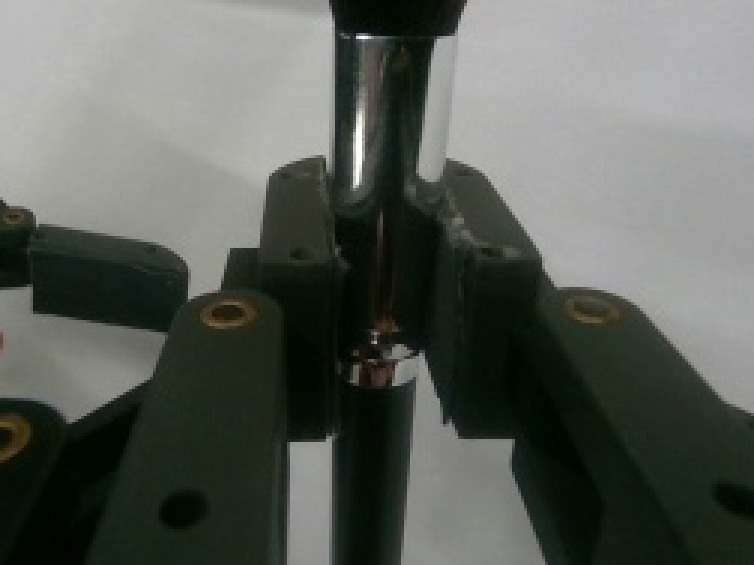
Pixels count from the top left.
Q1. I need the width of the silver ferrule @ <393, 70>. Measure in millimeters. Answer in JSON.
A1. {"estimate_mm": 15}

